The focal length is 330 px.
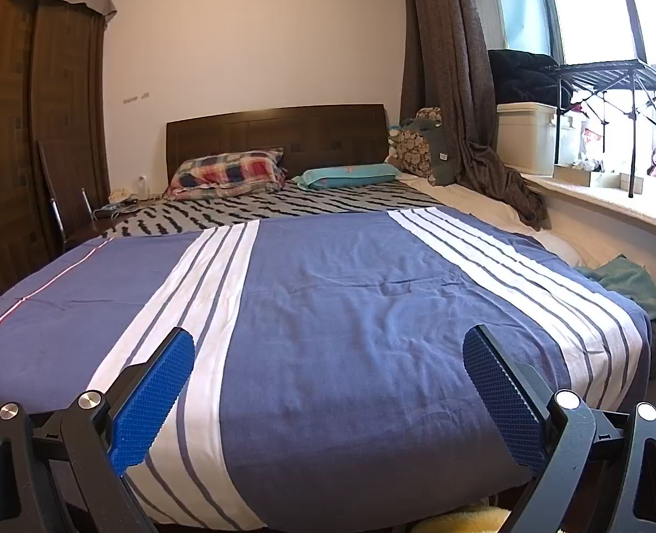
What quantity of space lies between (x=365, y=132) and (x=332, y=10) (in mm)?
948

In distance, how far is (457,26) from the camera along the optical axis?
1.207 meters

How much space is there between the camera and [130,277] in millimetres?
722

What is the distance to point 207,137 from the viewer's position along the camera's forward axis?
198.7 cm

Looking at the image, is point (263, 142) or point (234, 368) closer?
point (234, 368)

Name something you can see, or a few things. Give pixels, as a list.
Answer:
- windowsill [651, 208]

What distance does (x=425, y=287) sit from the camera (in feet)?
2.004

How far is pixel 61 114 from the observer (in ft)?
4.679

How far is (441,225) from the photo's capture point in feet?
3.291

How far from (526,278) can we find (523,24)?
1.818 m

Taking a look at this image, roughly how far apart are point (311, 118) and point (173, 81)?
103.3 centimetres

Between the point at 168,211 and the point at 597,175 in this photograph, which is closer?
the point at 597,175

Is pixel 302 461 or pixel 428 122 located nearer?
pixel 302 461

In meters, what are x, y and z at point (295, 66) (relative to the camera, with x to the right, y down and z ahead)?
(-0.221, -1.340, 1.947)

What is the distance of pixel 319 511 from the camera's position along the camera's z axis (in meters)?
0.342

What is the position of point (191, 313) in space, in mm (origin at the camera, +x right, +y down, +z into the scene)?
(-243, 87, 557)

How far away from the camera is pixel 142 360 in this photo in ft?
1.372

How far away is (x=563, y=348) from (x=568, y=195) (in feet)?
2.658
